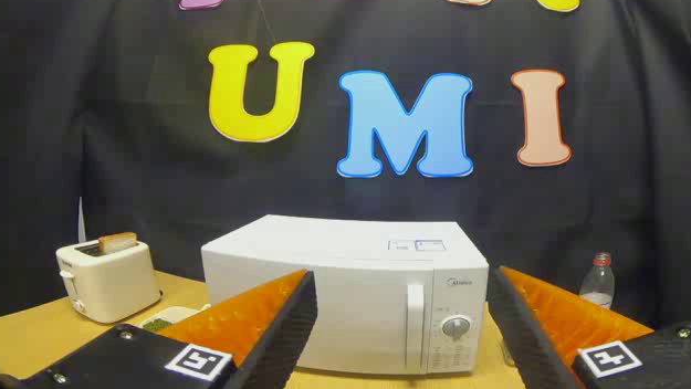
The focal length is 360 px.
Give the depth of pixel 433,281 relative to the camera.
17.2 in

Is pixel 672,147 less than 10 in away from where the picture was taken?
no

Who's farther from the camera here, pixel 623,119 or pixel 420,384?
pixel 623,119

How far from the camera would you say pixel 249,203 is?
37.3 in

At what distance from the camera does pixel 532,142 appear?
33.2 in

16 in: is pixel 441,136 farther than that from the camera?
yes

